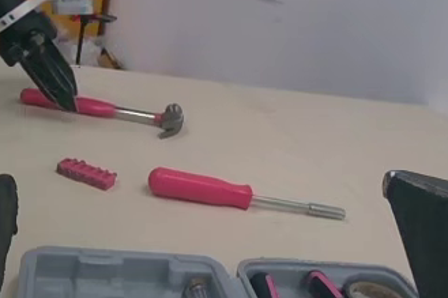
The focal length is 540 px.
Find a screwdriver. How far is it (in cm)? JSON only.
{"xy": [169, 183], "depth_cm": 43.1}
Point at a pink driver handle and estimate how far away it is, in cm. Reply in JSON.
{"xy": [87, 105], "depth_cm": 56.0}
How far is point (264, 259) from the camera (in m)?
0.339
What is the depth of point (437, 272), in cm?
8.3
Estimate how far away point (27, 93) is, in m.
0.551
